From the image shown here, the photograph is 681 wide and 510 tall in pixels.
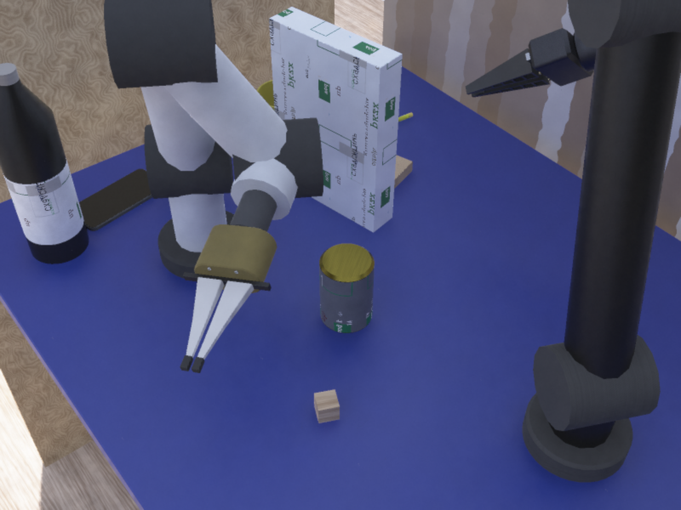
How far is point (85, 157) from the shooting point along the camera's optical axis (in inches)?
62.69

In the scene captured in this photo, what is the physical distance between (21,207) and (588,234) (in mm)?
789

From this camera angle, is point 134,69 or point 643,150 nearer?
point 643,150

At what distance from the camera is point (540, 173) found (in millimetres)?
1410

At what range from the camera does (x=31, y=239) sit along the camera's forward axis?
48.01 inches

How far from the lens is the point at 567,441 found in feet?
3.20

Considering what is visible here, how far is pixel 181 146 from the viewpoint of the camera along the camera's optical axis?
1.05 m

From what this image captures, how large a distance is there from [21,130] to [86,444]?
47.18 inches

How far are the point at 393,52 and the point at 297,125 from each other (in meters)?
0.19

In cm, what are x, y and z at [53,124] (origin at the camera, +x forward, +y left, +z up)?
(112.1, 39.1, 17.8)

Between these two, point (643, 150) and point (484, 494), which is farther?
point (484, 494)

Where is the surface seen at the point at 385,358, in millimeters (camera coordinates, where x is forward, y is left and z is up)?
(1117, -61, -140)

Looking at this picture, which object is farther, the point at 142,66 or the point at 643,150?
the point at 142,66

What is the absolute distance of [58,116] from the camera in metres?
1.50

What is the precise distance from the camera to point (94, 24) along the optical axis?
144.8 cm

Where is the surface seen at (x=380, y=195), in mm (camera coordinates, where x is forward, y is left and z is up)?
(1261, -62, 92)

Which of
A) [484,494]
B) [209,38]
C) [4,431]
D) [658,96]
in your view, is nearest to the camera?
[658,96]

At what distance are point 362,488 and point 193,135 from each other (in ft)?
1.57

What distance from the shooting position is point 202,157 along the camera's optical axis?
1.08 metres

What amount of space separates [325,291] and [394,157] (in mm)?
258

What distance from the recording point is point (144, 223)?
131.4 cm

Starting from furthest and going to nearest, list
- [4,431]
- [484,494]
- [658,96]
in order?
1. [4,431]
2. [484,494]
3. [658,96]

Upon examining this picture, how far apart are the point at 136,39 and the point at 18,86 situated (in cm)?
29.2
